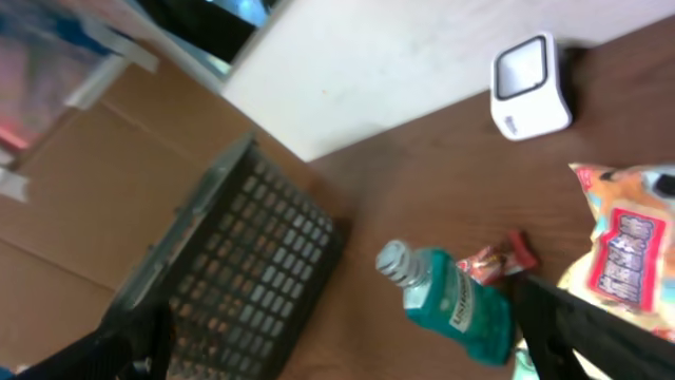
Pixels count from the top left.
Q: Swinging the camera left or right: which one points it more away from the bottle near 458,307?
A: Left.
Q: Which direction, left or right, would a camera pan that heads away from the bottle near 458,307?
A: Left.
